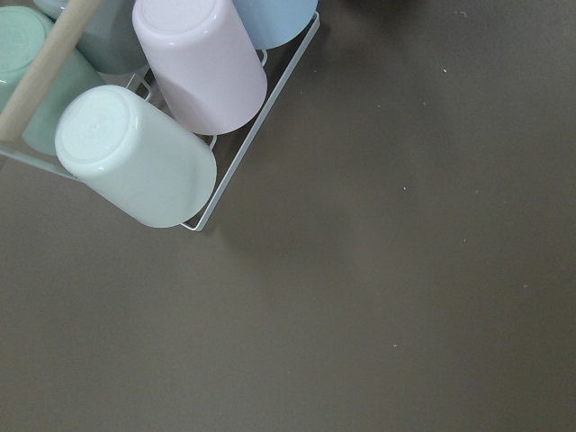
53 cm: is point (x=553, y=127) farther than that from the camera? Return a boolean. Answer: False
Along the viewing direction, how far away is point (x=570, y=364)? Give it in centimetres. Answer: 33.2
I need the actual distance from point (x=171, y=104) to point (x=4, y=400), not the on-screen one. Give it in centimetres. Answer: 33.3
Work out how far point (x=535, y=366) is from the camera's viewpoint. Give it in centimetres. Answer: 33.6
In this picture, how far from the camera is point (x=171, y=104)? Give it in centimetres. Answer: 28.4
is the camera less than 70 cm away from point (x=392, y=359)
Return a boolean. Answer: True
